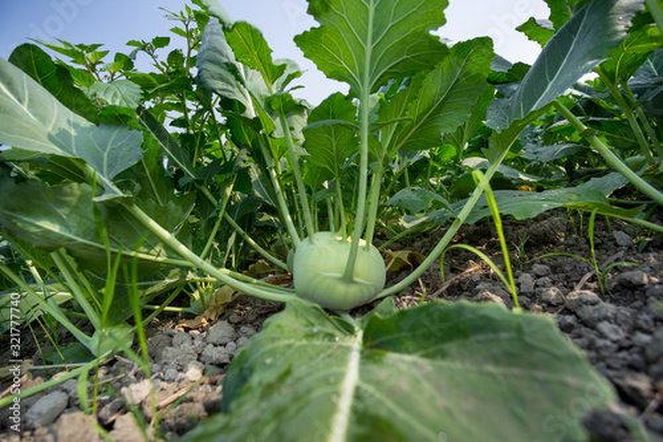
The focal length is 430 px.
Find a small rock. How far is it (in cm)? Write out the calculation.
Position in the image: (47, 409)
Edges: (25, 425), (66, 394)
Span in the image = sqrt((66 - 25)^2 + (425 - 394)^2) = 51 px
Physical span: about 3.2 cm
Depth = focal length * physical span / span in the image = 430 * 3.2 / 51 = 27.0 cm
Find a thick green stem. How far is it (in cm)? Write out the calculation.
Position in the image: (208, 267)
Edges: (125, 206), (284, 301)
Span in the image = sqrt((284 - 125)^2 + (301 - 206)^2) = 185 px
Physical span: about 15.2 cm
Depth = focal length * physical span / span in the image = 430 * 15.2 / 185 = 35.3 cm
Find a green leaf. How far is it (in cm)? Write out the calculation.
Position in the image: (443, 96)
Edges: (393, 151), (489, 40)
Span in the image = sqrt((489 - 393)^2 + (151 - 40)^2) = 147 px
Physical span: about 13.0 cm
Depth = focal length * physical span / span in the image = 430 * 13.0 / 147 = 38.0 cm
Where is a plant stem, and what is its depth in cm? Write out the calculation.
Position in the image: (361, 182)
Edges: (350, 280), (369, 44)
Span in the image = sqrt((369 - 350)^2 + (280 - 44)^2) = 237 px
Physical span: about 18.3 cm
Depth = focal length * physical span / span in the image = 430 * 18.3 / 237 = 33.2 cm
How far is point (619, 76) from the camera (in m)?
0.409
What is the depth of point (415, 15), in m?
0.326
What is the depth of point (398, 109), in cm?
38.5
